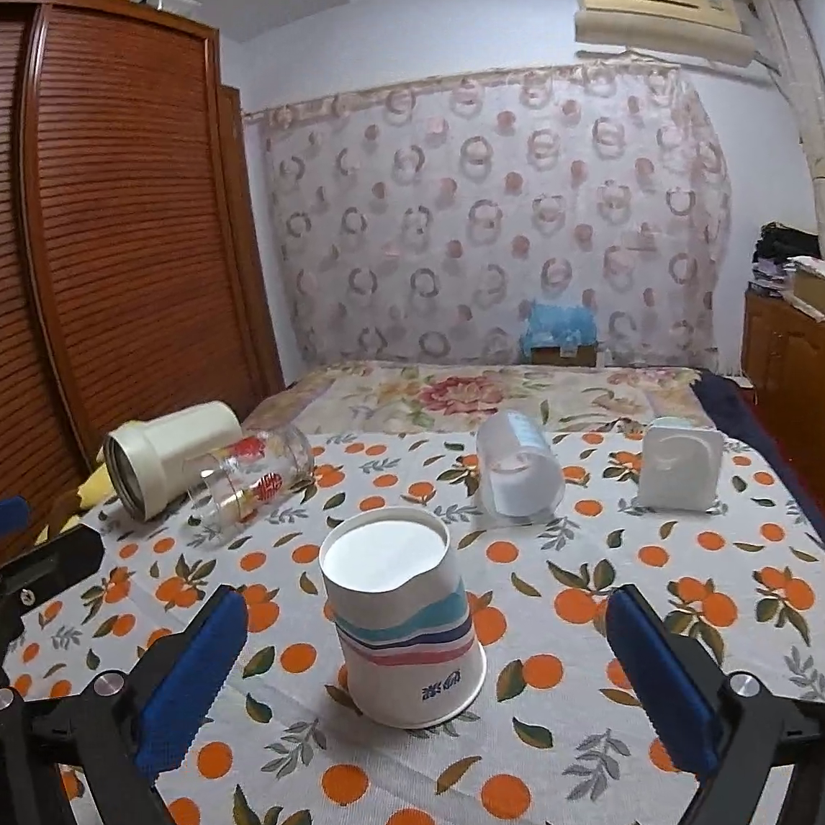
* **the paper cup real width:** 2.2 in
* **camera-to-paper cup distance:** 6.3 in
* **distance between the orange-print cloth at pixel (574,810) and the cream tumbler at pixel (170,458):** 15.8 in
